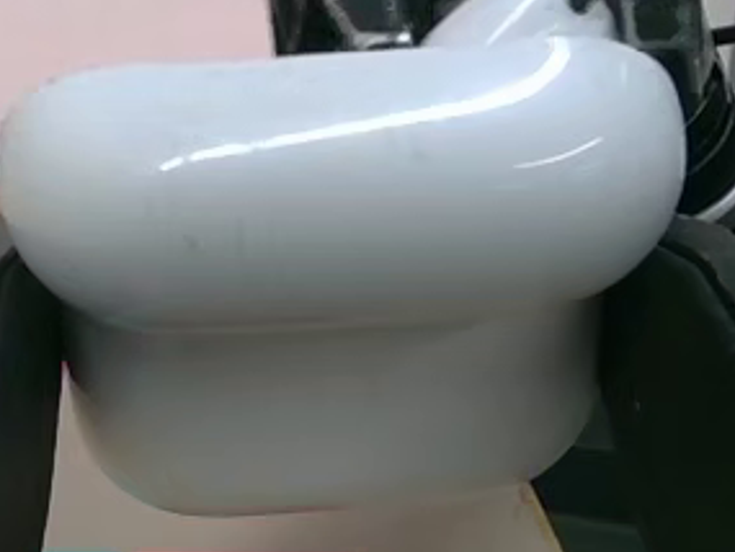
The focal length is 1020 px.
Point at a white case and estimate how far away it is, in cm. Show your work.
Pixel: (341, 256)
Edges: (64, 302), (648, 251)
Size in the image = √((648 − 64)² + (302 − 251)²) = 586 px
Actual size ≈ 4.6 cm
Distance = focal length × actual size / size in the image = 1020 × 4.6 / 586 = 8.0 cm
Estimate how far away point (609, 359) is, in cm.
9.3
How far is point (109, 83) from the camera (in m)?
0.080
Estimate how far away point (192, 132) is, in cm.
7.4
